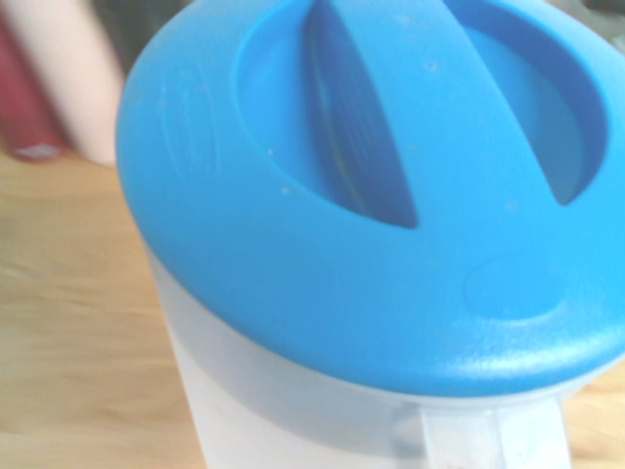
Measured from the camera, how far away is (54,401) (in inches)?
19.09

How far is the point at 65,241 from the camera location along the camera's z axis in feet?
1.912

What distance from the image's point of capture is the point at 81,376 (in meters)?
0.497

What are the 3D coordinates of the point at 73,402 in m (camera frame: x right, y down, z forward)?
(-0.194, 0.140, 0.484)

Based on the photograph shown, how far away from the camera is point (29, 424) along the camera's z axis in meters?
0.473

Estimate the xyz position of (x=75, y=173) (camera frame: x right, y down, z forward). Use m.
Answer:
(-0.255, -0.059, 0.639)

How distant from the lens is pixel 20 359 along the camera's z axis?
1.664 ft

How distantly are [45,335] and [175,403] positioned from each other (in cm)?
13.6

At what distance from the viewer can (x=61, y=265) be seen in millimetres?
566

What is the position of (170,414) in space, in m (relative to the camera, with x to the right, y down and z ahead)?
(-0.114, 0.148, 0.475)

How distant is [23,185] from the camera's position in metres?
0.627

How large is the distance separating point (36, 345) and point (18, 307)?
46 millimetres

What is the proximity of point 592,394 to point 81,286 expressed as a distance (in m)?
0.458

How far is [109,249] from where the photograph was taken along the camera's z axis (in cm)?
57.8

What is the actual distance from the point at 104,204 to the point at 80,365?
179 mm

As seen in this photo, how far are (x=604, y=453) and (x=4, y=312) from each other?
1.702 ft

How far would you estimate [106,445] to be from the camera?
464 mm

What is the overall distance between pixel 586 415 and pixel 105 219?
1.558ft
